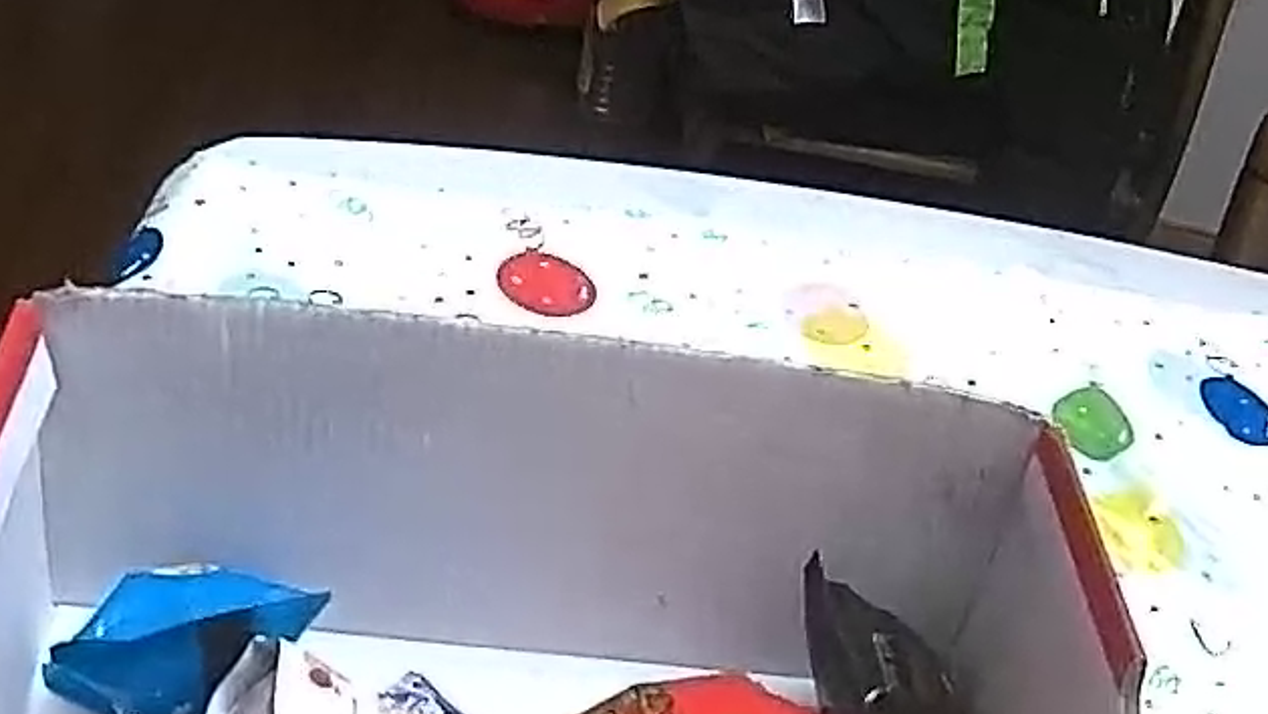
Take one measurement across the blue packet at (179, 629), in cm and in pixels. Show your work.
Real size ≈ 3.6 cm
Opposite edges: (127, 572), (223, 678)
Apparent size = √((223 - 127)² + (678 - 572)²) = 143 px
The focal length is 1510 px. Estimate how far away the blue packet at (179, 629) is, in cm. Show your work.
Distance from the camera = focal length · real size / apparent size = 1510 · 3.6 / 143 = 38.0 cm
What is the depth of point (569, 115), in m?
2.330
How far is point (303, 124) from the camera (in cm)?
220.4
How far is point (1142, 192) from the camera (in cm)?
210.5
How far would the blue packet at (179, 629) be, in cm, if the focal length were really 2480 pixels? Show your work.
Distance from the camera = focal length · real size / apparent size = 2480 · 3.6 / 143 = 62.4 cm
